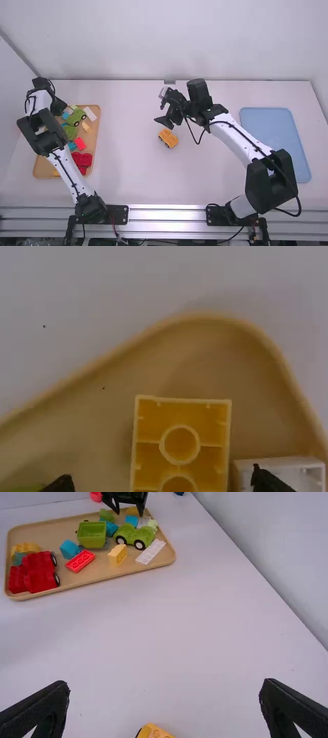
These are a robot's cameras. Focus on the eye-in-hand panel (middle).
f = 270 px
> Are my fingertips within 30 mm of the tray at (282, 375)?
No
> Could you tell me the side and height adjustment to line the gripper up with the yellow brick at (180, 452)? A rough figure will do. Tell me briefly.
About 5 mm right and 12 mm up.
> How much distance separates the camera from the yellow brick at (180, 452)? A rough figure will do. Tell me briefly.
Somewhere near 93 mm.
